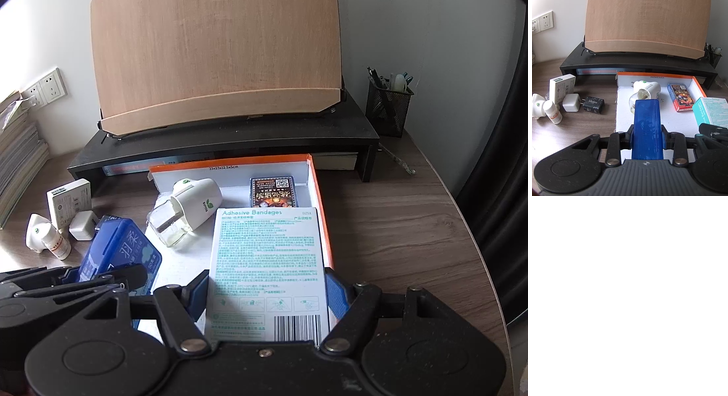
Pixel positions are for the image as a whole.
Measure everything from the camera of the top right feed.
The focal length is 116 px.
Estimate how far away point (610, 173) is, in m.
0.05
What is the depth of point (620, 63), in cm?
27.7
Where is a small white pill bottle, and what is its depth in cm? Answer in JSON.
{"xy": [553, 112], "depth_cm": 19.1}
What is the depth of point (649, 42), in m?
0.29
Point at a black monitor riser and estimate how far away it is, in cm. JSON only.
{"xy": [638, 64], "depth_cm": 28.2}
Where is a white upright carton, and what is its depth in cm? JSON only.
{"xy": [562, 88], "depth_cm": 21.9}
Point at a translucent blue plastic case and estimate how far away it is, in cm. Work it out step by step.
Pixel: (647, 128)
Endpoints: (633, 129), (661, 129)
Apparent size = 661 − 633 = 28 px
Actual size ≈ 3.0 cm
Distance = focal length × actual size / apparent size = 116 × 3.0 / 28 = 12.4 cm
